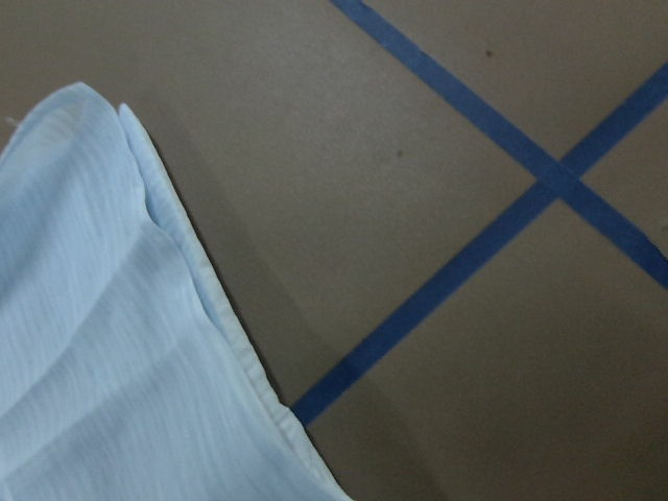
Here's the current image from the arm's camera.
* **the spot at column 183, row 85 camera range:** 24.0 cm
* **measured depth of the spot at column 139, row 481:** 19.9 cm
* **true distance the spot at column 183, row 85 to the spot at column 399, row 46:** 10.8 cm
* **the spot at column 318, row 276 range from camera:** 20.1 cm
* **the spot at column 399, row 46 camera depth:** 21.3 cm
* **the spot at column 105, row 179 depth:** 23.3 cm
